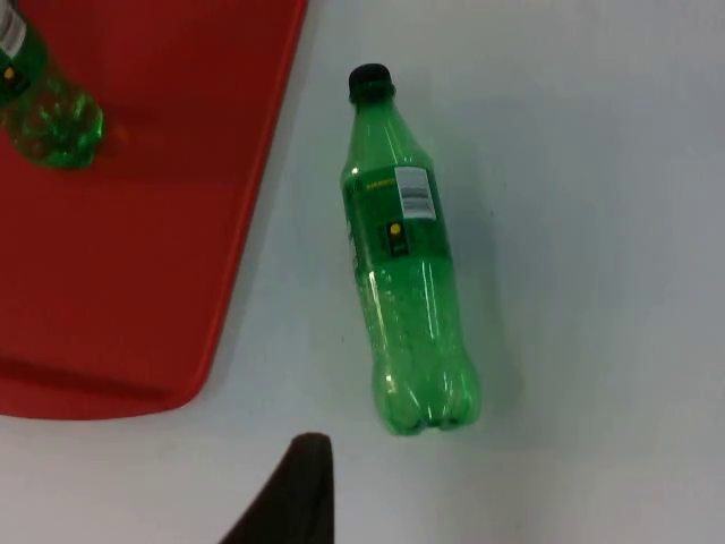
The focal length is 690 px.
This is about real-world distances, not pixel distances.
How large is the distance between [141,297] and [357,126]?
18.3cm

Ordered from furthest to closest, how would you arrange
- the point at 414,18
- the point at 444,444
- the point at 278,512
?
the point at 414,18 > the point at 444,444 > the point at 278,512

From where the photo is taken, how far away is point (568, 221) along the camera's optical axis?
0.458m

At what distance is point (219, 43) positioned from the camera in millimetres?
514

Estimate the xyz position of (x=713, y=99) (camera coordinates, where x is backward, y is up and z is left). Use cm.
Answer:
(-47.4, 13.1, -23.9)

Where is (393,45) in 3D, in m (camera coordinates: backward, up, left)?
(-0.506, 0.179, -0.024)

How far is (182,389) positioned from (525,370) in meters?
0.217

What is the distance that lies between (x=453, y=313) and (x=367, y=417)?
0.087m

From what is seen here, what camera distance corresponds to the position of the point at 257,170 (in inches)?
18.87

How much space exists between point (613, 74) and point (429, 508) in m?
0.320

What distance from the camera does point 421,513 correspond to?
41.6 cm

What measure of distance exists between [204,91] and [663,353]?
360mm

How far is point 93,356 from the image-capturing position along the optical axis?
456 millimetres

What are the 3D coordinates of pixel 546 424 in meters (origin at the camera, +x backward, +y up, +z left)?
(-0.424, -0.081, -0.113)

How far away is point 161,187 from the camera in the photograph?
486 millimetres

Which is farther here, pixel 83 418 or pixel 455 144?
pixel 455 144

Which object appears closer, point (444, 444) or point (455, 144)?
point (444, 444)

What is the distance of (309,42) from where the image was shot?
0.512m

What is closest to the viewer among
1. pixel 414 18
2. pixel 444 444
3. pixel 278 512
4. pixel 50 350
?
pixel 278 512

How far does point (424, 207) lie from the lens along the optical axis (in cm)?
41.3

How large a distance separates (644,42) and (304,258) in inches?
11.15

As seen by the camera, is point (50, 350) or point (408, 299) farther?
point (50, 350)

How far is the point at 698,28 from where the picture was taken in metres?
0.489
